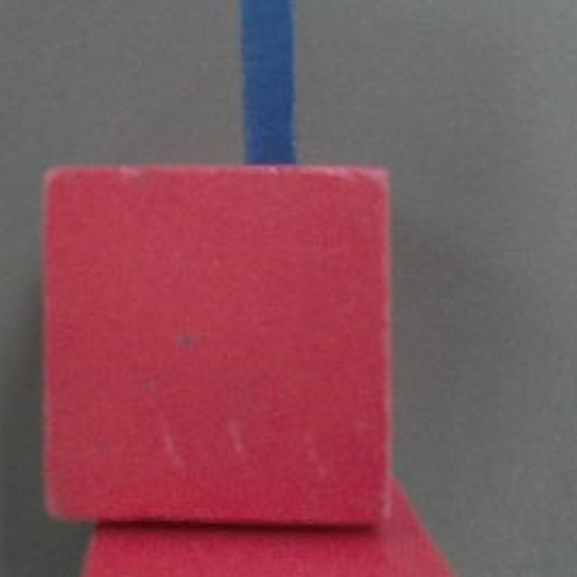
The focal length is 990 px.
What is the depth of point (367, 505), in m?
0.140
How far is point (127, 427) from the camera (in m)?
0.142
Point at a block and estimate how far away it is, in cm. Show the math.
Position in the image: (215, 297)
Edges: (217, 168), (217, 522)
Size in pixels = 522 − 168 = 354 px
True size ≈ 5.1 cm
Depth = focal length × true size ÷ size in pixels = 990 × 5.1 ÷ 354 = 14.3 cm
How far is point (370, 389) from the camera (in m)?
0.141
